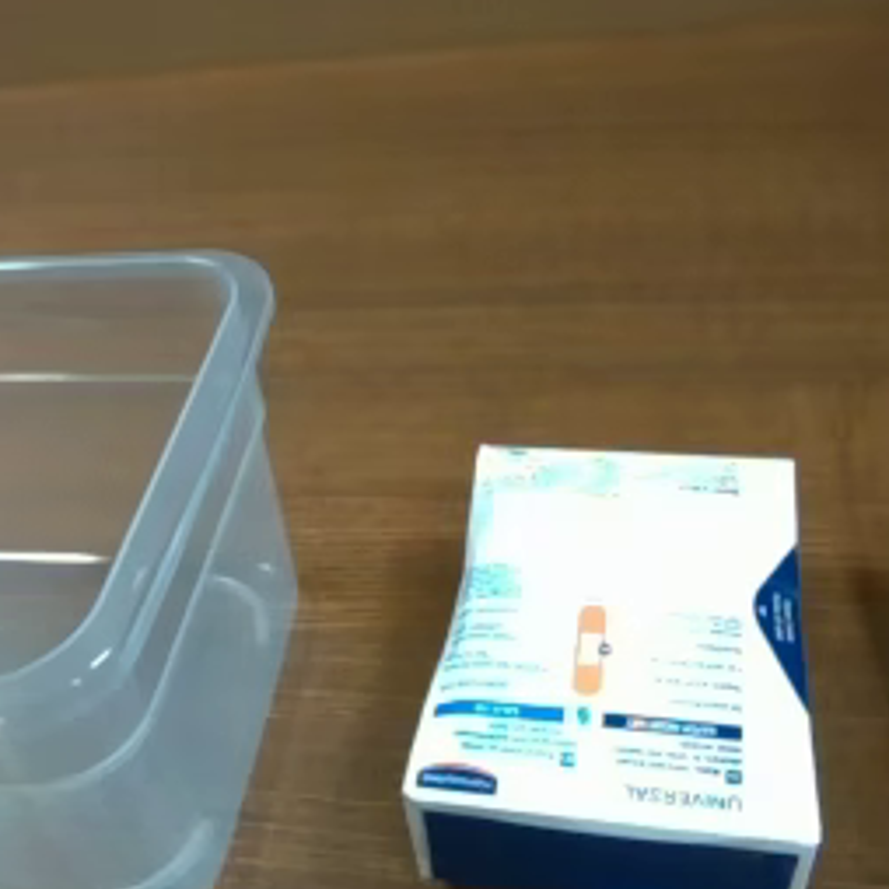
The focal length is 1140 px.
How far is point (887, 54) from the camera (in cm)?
52.4
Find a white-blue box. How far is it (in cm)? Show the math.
Position in the image: (621, 680)
Opposite edges: (436, 670), (802, 694)
Size in the image = √((802 - 436)² + (694 - 670)²) = 367 px
True size ≈ 7.5 cm
Distance = focal length × true size / size in the image = 1140 × 7.5 / 367 = 23.3 cm
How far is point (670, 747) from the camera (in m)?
0.222
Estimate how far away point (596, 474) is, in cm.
27.9
